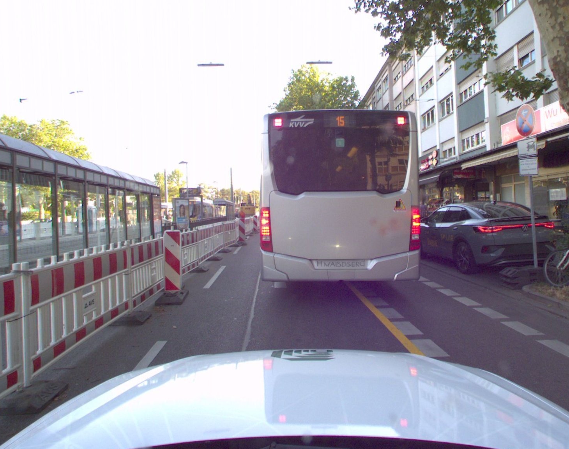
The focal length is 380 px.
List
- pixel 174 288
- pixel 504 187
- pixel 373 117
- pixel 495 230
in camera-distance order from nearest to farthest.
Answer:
pixel 373 117
pixel 174 288
pixel 495 230
pixel 504 187

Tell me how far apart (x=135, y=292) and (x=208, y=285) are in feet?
7.24

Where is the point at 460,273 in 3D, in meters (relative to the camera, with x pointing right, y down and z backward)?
(3.95, 1.08, -8.39)

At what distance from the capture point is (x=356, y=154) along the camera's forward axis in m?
5.78

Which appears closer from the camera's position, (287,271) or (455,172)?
(287,271)

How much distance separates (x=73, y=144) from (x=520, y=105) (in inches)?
2595

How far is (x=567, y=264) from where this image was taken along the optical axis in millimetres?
6221

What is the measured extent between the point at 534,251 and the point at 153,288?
6.84m

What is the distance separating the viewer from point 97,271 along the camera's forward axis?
446 centimetres

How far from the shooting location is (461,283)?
7548 mm

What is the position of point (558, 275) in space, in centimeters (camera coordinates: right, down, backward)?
(477, 86, -645)

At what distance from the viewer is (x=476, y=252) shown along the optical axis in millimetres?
7898

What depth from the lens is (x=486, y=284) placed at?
725 cm

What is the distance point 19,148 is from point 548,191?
18305mm

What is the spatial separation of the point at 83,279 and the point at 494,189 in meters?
19.1

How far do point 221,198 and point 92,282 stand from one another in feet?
139

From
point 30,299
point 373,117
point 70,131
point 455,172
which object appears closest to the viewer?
point 30,299

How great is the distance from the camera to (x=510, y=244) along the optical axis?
24.9 ft

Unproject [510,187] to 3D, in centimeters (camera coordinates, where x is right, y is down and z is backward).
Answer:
(1078, -177, -1751)

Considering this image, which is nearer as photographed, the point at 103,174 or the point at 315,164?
the point at 315,164

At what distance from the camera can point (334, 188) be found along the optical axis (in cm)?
578

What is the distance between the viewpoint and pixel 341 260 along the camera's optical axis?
584 centimetres

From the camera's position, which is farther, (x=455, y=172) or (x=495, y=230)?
(x=455, y=172)
